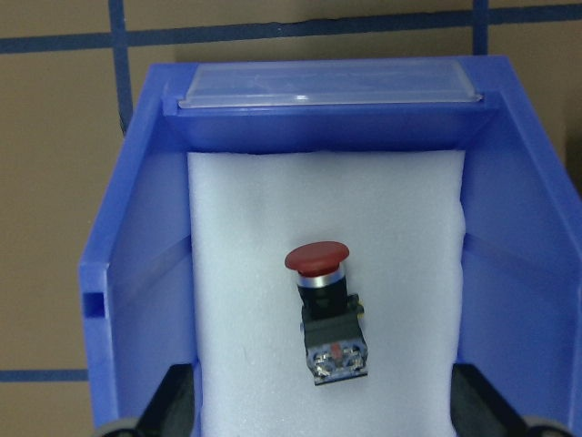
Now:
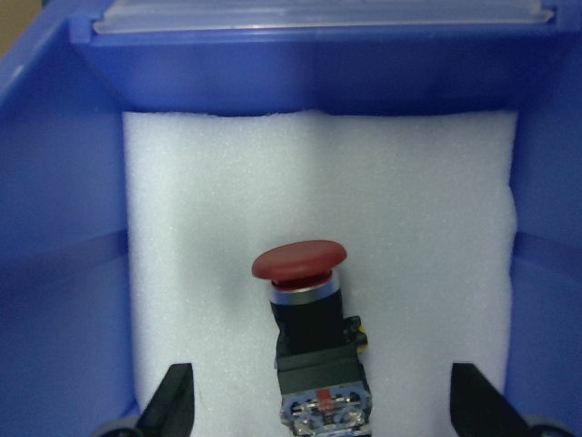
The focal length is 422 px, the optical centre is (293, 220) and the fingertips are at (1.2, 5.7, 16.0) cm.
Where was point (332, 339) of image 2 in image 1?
[340, 309]
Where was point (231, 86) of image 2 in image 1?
[267, 137]
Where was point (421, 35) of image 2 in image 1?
[398, 111]
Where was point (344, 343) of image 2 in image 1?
[348, 312]
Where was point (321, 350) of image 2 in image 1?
[333, 317]
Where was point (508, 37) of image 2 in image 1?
[454, 111]
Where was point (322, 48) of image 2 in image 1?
[332, 117]
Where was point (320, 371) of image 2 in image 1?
[332, 332]
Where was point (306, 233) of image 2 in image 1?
[319, 236]
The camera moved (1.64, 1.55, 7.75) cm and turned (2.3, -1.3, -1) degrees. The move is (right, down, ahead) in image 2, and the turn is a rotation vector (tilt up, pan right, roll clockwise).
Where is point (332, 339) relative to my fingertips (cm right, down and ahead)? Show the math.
Match in image 1: (340, 309)
Lens distortion: small
Corrected for the turn = (340, 309) rotated by (-2.3, 1.3, 1) degrees = (348, 328)
Disparity in x = 348 - 332 = 16 px
Pixels from centre = 348 - 293 = 55 px
Depth = (focal length × move right - pixels from centre × move ahead) / disparity = (422 × 1.64 - 55 × 7.75) / 16 = (692.08 - 426.25) / 16 = 265.83 / 16 = 16.6 cm
Right of the camera = (x - centre x) × depth / focal length = (332 - 293) × 16.6 / 422 = 1.5 cm
Down from the camera = (y - centre y) × depth / focal length = (339 - 220) × 16.6 / 422 = 4.7 cm
Offset = (right, down, depth) - fingertips = (1.5, 4.7, 16.6) - (1.2, 5.7, 16.0) = (0.3, -1.0, 0.6) cm
Between the fingers? maybe
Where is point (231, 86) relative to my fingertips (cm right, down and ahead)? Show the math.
Match in image 1: (267, 137)
Lens distortion: small
Corrected for the turn = (267, 137) rotated by (-2.3, 1.3, 1) degrees = (278, 154)
Disparity in y = 154 - 86 = 68 px
Pixels from centre = 154 - 220 = -66 px
Depth = (focal length × move down - pixels from centre × move ahead) / disparity = (422 × 1.55 - (-66) × 7.75) / 68 = (654.1 - (-511.5)) / 68 = 1165.6 / 68 = 17.1 cm
Right of the camera = (x - centre x) × depth / focal length = (231 - 293) × 17.1 / 422 = -2.5 cm
Down from the camera = (y - centre y) × depth / focal length = (86 - 220) × 17.1 / 422 = -5.4 cm
Offset = (right, down, depth) - fingertips = (-2.5, -5.4, 17.1) - (1.2, 5.7, 16.0) = (-3.7, -11.1, 1.1) cm
Between the fingers? no
